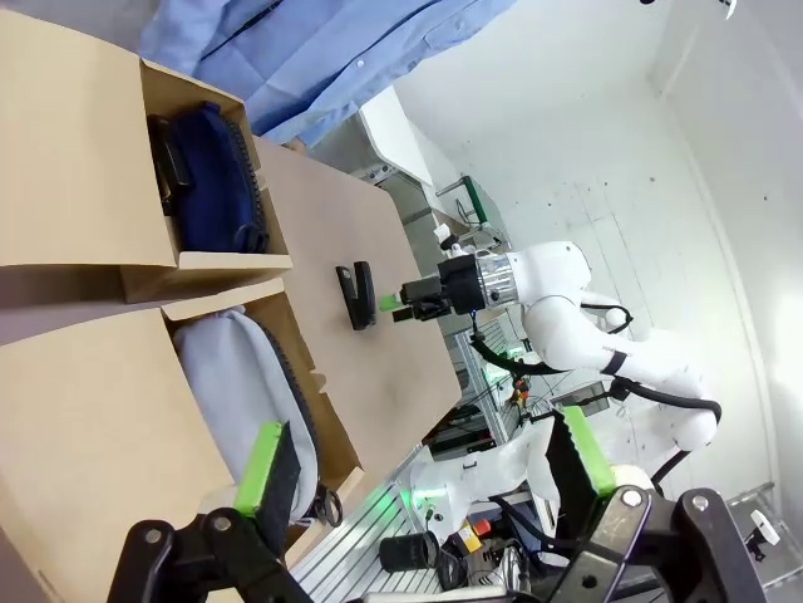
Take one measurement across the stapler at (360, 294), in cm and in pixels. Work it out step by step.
Actual size ≈ 5.5 cm
Endpoints: (344, 299), (374, 291)
Size in pixels = √((374 − 344)² + (299 − 291)²) = 31 px
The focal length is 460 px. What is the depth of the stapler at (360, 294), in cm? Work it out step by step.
Distance from the camera = focal length × actual size / size in pixels = 460 × 5.5 / 31 = 81.6 cm
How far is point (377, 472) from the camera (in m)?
0.685
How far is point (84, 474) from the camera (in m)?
0.199
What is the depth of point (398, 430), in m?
0.802
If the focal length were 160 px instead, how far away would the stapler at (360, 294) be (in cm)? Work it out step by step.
Distance from the camera = focal length × actual size / size in pixels = 160 × 5.5 / 31 = 28.4 cm
